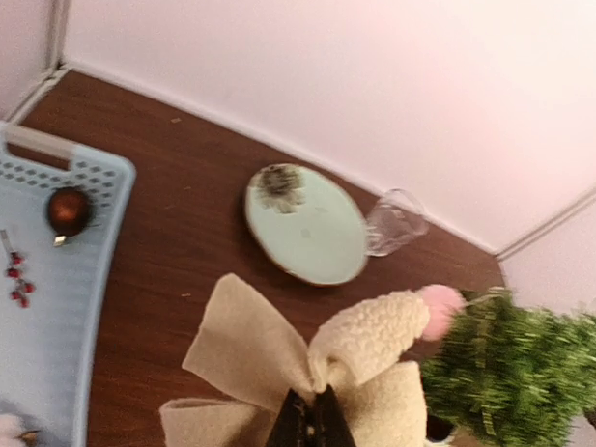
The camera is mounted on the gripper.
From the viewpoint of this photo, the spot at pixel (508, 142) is 55.2 cm away.
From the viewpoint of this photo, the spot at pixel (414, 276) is 55.7 cm away.
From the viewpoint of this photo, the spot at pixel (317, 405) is 8.0 cm away.
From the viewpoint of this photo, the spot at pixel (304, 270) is 40.9 cm away.
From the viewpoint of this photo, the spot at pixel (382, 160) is 60.2 cm away.
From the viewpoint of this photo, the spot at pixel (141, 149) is 38.7 cm away.
